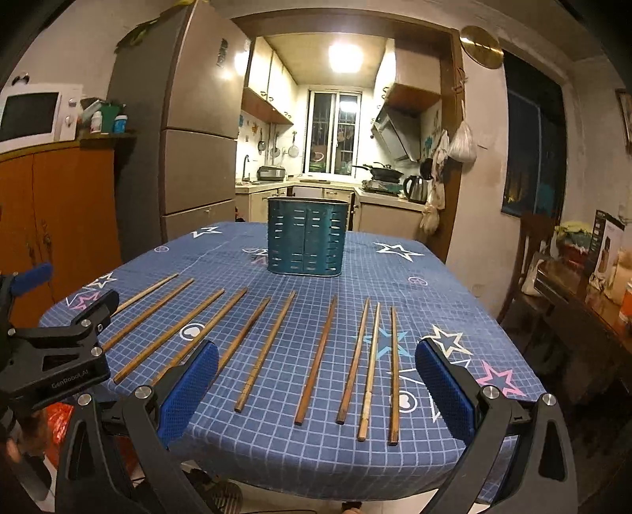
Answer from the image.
The span of the blue utensil holder at (x=306, y=229) from edge to edge is 144 mm.
